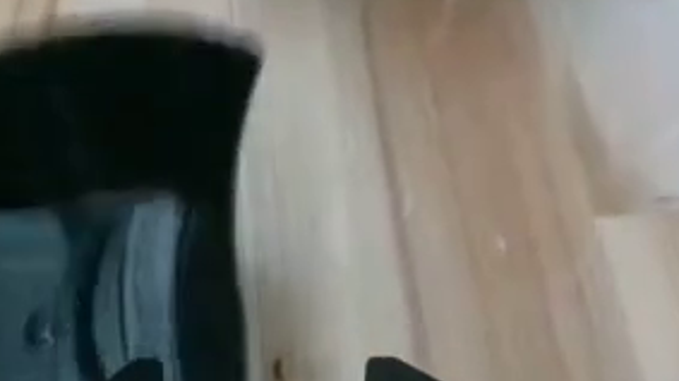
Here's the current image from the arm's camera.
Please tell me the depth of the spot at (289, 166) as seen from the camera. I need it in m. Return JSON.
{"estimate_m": 0.159}
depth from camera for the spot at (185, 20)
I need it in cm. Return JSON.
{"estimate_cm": 18.7}
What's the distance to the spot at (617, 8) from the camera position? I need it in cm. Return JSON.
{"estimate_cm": 17.6}
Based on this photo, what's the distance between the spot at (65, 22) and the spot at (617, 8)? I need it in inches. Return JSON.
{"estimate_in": 4.9}
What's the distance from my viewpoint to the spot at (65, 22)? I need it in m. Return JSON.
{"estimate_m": 0.191}
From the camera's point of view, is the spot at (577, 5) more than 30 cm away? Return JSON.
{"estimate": false}
